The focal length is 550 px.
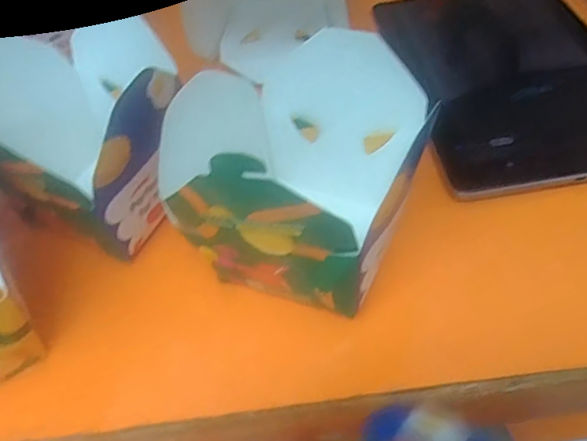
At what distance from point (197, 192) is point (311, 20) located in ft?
0.999

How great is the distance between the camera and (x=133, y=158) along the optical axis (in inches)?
12.31

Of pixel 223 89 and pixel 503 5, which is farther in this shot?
pixel 503 5

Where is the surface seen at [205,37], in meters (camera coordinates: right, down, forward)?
(-0.077, -0.160, 0.484)

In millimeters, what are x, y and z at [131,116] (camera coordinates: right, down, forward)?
(-87, -56, 299)

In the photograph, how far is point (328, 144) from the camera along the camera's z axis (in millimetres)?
351

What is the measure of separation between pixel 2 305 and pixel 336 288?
6.57 inches

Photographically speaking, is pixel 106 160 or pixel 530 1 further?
pixel 530 1

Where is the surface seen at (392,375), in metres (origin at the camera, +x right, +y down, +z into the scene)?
(0.074, 0.116, 0.416)

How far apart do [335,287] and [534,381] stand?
119 mm

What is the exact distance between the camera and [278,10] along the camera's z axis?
50.6 cm

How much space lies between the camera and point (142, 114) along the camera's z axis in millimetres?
307

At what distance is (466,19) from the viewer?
1.615 ft

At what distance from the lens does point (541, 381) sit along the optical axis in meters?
0.296

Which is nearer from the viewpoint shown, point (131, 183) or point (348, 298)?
point (348, 298)

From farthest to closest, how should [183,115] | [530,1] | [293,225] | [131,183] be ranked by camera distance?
1. [530,1]
2. [131,183]
3. [183,115]
4. [293,225]

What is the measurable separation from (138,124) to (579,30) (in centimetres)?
37.1

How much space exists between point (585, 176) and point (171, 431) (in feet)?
0.977

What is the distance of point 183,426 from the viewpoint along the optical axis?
0.298 m

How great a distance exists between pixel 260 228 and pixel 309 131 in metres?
0.106

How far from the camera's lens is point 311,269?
0.285 metres

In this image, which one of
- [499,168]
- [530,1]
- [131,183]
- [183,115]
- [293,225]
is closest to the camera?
[293,225]

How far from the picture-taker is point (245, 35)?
1.626 ft
